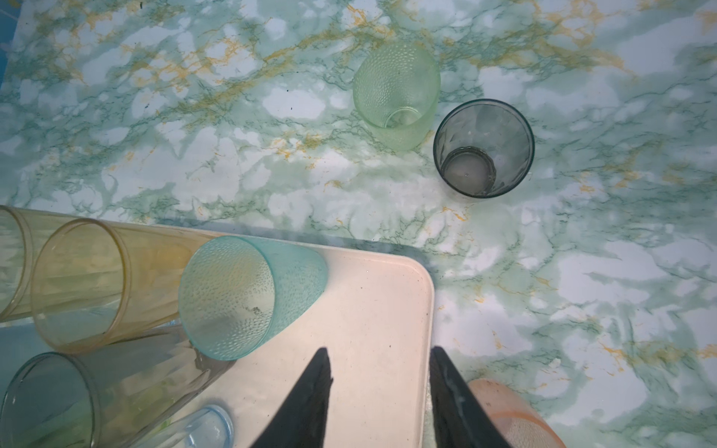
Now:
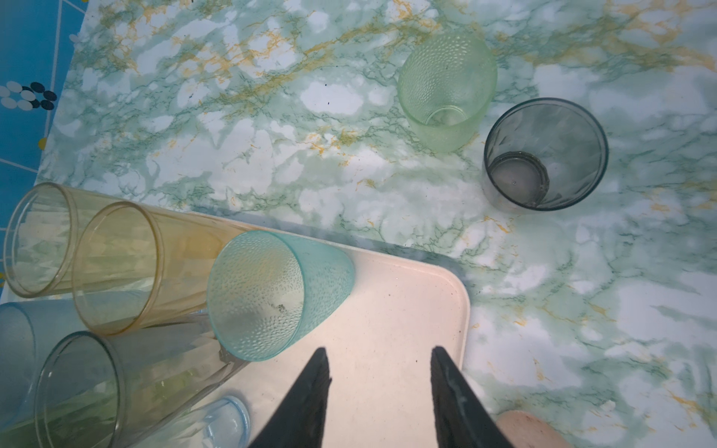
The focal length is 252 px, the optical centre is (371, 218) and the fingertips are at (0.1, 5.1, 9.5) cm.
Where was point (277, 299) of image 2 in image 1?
[251, 303]
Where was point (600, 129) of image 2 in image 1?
[527, 125]
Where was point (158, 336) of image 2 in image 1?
[130, 349]
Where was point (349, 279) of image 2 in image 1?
[321, 276]
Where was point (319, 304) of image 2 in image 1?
[291, 301]
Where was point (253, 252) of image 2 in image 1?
[223, 258]
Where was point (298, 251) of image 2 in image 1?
[267, 252]
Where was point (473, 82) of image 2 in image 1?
[423, 85]
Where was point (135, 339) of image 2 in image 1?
[106, 354]
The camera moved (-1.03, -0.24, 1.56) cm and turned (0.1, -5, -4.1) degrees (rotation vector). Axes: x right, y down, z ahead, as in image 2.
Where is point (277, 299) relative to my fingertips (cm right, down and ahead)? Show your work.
In image 1: (251, 303)
Lens distortion: small
Without the rotation = (251, 303) rotated by (-0.1, 5, 4.1) degrees = (271, 293)
Disparity in x = 271 - 277 = -6 px, too small to triangulate
Estimated depth ≈ 16.3 cm
Right of the camera ≈ -6.2 cm
Down from the camera ≈ 4.9 cm
From the fingertips = (right, down, depth) - fingertips = (-6.2, 4.9, 16.3) - (0.1, 5.1, 9.5) = (-6.3, -0.2, 6.8) cm
Would closing now pinch that exact spot? no
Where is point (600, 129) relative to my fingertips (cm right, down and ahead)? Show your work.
In image 1: (527, 125)
Lens distortion: small
Without the rotation = (527, 125) rotated by (-0.1, 5, 4.1) degrees = (566, 133)
Disparity in x = 566 - 600 = -34 px
Pixels from centre = 566 - 371 = 195 px
Depth = (focal length * move right - pixels from centre * move ahead) / disparity = (252 * (-1.03) - 195 * 1.56) / (-34) = (-259.56 - 304.2) / (-34) = -563.76 / (-34) = 16.6 cm
Right of the camera ≈ 15.1 cm
Down from the camera ≈ -5.5 cm
From the fingertips = (right, down, depth) - fingertips = (15.1, -5.5, 16.6) - (0.1, 5.1, 9.5) = (15.0, -10.6, 7.1) cm
Would closing now pinch that exact spot? no
